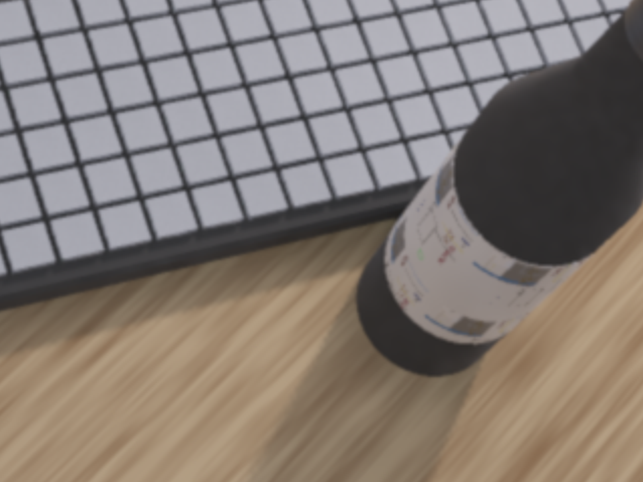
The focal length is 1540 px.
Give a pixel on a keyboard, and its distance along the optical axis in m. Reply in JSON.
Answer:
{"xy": [168, 107], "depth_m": 0.611}

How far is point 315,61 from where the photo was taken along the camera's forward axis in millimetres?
637

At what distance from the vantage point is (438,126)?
0.640m

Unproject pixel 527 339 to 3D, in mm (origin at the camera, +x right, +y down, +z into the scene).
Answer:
(84, 40, 631)

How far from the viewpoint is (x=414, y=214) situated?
554 millimetres

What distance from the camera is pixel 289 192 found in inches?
24.02

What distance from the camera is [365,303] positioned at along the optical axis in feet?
1.986

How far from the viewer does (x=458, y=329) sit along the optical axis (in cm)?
56.6

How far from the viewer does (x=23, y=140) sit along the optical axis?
1.942 ft

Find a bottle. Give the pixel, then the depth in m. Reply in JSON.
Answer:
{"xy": [547, 174], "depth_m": 0.476}

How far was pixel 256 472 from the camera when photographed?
0.578m
